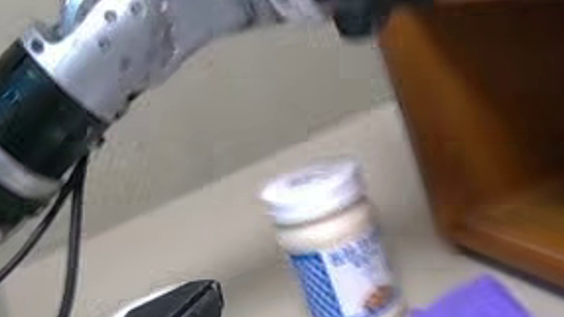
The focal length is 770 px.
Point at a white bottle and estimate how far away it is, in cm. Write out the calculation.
Pixel: (320, 207)
Opposite edges: (293, 265), (379, 235)
Span in the image = sqrt((379 - 293)**2 + (265 - 235)**2) = 91 px
Real span ~ 5.0 cm
Depth = focal length * real span / span in the image = 770 * 5.0 / 91 = 42.3 cm
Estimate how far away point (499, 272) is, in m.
0.450
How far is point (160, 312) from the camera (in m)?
0.092
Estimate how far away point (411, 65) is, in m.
0.453
